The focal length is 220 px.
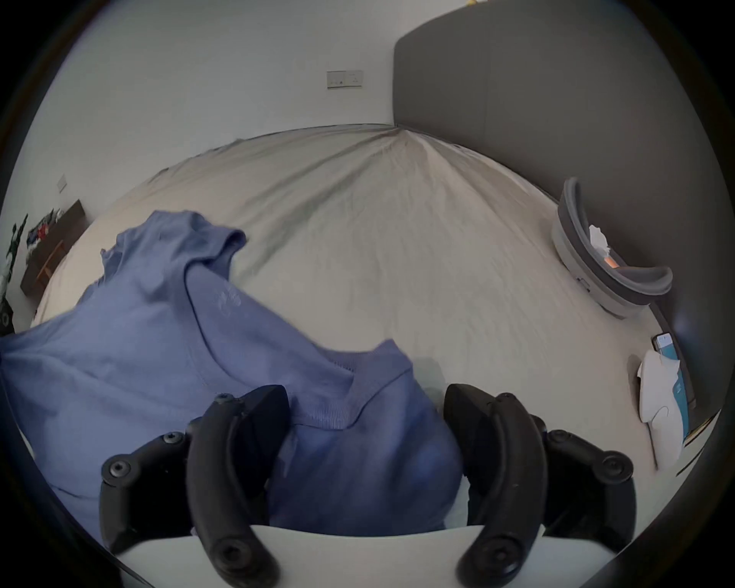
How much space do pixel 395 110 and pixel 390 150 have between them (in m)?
0.789

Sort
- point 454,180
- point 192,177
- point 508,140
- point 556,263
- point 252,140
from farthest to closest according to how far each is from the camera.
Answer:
point 252,140 > point 192,177 > point 508,140 > point 454,180 > point 556,263

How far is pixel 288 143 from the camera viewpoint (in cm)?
41.7

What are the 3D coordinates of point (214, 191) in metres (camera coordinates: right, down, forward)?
(-0.240, -0.161, 0.260)

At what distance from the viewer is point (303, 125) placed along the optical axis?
0.825 meters

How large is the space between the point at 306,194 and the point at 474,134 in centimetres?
48.6

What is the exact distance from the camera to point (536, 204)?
201mm

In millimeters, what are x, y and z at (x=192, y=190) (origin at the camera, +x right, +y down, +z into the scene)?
(-328, -194, 290)

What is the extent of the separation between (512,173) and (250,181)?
1.347 feet

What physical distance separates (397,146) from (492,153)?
0.239m

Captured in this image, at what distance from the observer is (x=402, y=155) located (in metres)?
0.295

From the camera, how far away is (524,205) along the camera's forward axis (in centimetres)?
19.6

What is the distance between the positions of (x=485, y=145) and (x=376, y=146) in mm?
279

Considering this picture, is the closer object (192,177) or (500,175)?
(500,175)

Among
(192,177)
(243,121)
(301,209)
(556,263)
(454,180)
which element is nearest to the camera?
(556,263)

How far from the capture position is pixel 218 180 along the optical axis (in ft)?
0.964

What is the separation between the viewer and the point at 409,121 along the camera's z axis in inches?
27.82

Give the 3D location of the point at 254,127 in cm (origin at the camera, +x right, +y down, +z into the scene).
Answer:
(-55.4, -81.7, 76.4)

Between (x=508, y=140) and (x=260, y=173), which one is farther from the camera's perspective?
(x=508, y=140)

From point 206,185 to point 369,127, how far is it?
1.585 ft

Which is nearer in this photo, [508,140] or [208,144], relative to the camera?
[508,140]

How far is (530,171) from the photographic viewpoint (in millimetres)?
298

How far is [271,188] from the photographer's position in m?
0.231
